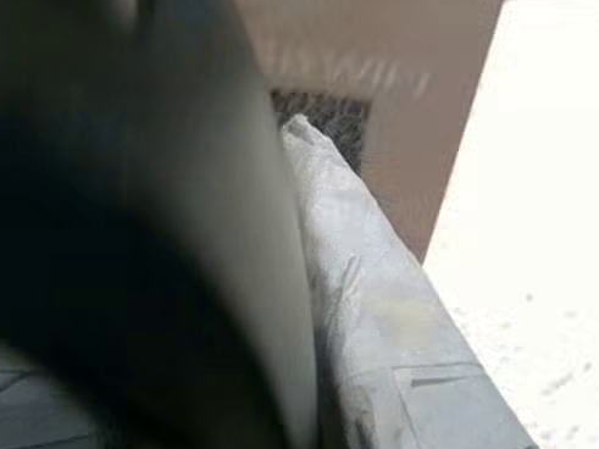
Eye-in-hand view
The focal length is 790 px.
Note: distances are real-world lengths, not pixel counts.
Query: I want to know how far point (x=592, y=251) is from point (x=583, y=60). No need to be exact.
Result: 12 centimetres
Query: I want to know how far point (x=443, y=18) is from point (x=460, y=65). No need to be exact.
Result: 2 centimetres
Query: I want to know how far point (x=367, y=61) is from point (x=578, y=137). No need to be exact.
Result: 17 centimetres
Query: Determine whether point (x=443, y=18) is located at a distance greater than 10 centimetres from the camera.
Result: yes
